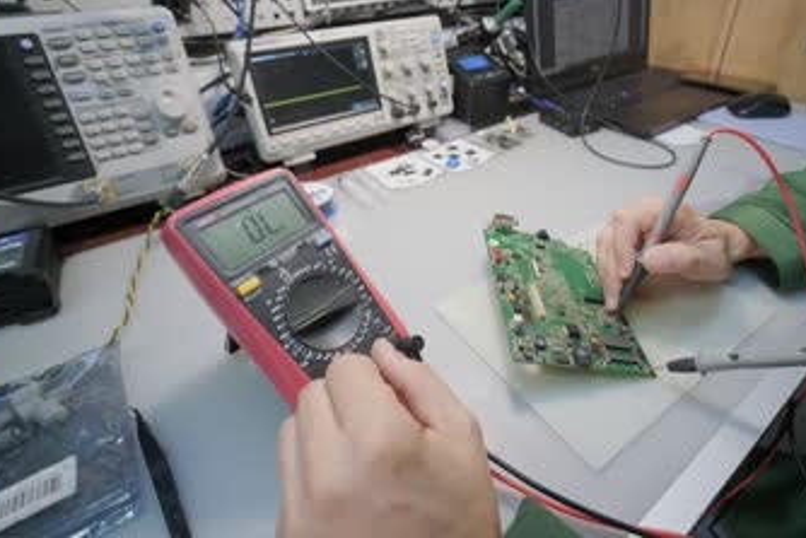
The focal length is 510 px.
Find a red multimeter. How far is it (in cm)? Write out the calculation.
Pixel: (278, 278)
Edges: (201, 199), (351, 351)
Size in pixels = √((351 − 201)² + (351 − 199)²) = 214 px
True size ≈ 12.0 cm
Distance = focal length × true size ÷ size in pixels = 510 × 12.0 ÷ 214 = 28.6 cm
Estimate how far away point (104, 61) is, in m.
0.38
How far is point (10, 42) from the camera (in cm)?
35.2
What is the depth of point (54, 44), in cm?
36.4
